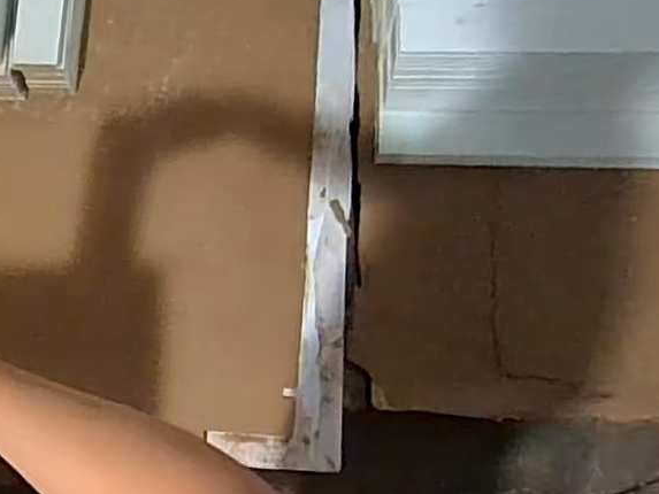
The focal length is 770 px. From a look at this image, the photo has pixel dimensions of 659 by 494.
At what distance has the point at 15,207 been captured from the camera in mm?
1353

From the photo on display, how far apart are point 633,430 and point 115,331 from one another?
37.22 inches

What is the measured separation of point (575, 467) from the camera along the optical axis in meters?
1.477

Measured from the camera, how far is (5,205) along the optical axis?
134.8 centimetres

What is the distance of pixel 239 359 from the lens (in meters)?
1.331

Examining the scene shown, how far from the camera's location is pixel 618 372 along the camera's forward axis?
4.831ft

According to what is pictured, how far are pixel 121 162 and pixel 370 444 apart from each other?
0.675 m

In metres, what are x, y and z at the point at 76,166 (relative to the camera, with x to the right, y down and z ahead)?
(-0.471, -0.149, 1.366)

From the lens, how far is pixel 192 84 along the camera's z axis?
1424mm

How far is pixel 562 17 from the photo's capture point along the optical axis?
1326 mm

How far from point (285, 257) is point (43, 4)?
61.5 centimetres

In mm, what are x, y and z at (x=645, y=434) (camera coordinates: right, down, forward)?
(554, 341, 1472)

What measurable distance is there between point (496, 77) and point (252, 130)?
0.428 metres

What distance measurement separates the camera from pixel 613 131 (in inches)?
55.64

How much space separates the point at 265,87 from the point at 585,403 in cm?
82.1

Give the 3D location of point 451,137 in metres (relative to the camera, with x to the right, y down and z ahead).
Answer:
(0.204, -0.192, 1.419)

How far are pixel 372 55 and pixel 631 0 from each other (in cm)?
41.3

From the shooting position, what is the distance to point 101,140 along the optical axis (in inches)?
54.14
